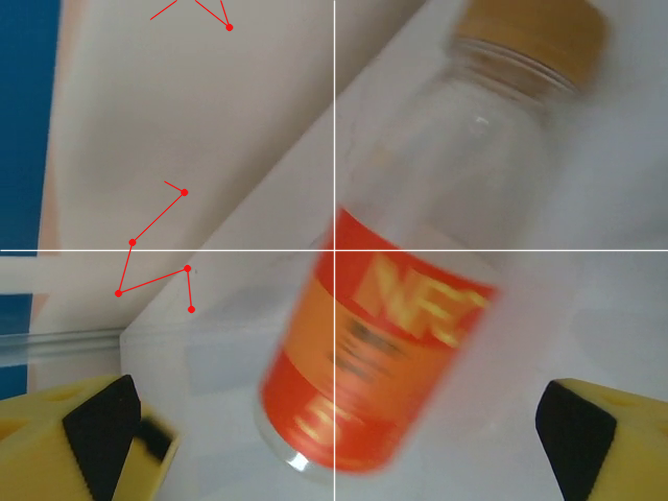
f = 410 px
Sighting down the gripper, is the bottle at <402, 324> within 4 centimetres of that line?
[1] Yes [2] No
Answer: 1
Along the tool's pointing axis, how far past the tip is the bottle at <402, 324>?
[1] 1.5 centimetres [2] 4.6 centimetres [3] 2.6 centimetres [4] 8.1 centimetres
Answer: 3
